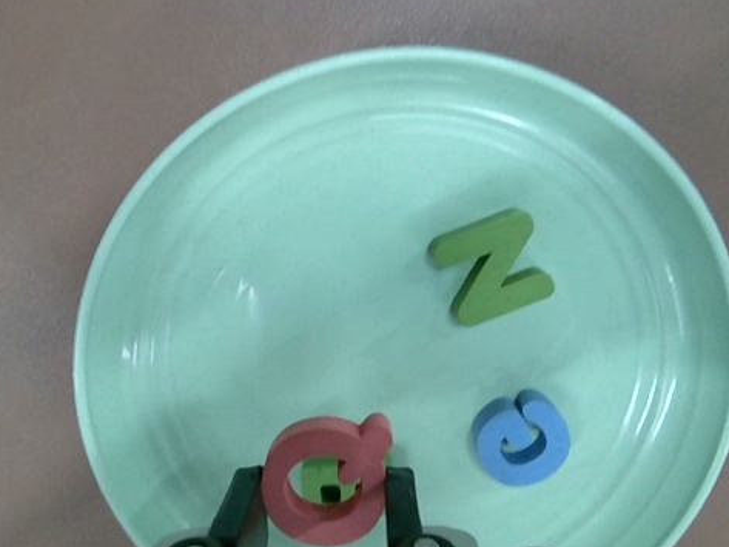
true distance point <586, 422> to point <181, 288>: 0.142 m.
point <586, 422> vs point <329, 538> farther: Point <586, 422>.
point <458, 421> depth: 0.202 m.
direct distance point <362, 533>–point <179, 536>: 0.047 m.
